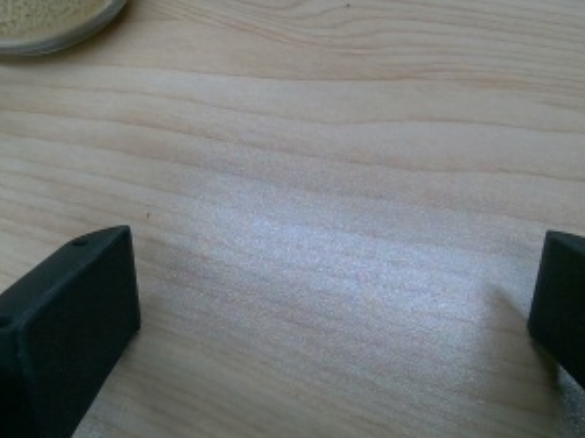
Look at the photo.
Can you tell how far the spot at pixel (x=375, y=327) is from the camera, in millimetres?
In this image, the depth of the spot at pixel (x=375, y=327) is roughly 94 millimetres.
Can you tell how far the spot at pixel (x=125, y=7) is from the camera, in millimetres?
In this image, the depth of the spot at pixel (x=125, y=7) is roughly 137 millimetres.
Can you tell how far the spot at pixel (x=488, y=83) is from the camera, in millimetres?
In this image, the depth of the spot at pixel (x=488, y=83) is roughly 124 millimetres.
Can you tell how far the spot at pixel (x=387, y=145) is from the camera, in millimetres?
In this image, the depth of the spot at pixel (x=387, y=145) is roughly 115 millimetres.
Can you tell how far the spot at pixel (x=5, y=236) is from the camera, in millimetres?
In this image, the depth of the spot at pixel (x=5, y=236) is roughly 103 millimetres.
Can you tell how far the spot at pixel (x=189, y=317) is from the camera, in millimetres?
In this image, the depth of the spot at pixel (x=189, y=317) is roughly 94 millimetres.
